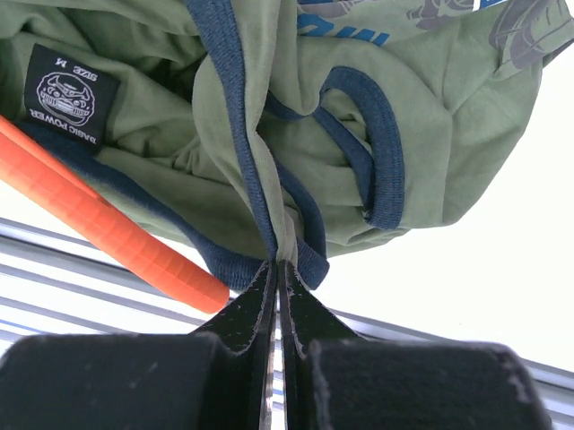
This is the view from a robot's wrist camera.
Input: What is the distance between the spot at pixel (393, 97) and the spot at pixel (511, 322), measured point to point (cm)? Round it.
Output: approximately 20 cm
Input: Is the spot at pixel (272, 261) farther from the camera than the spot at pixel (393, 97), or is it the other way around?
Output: the spot at pixel (393, 97)
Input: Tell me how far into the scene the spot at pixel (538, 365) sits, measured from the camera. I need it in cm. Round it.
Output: approximately 29 cm
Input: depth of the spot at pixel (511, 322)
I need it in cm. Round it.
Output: approximately 27 cm
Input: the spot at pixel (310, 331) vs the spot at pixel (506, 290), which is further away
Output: the spot at pixel (506, 290)
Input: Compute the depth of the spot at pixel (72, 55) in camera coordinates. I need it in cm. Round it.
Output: approximately 18 cm
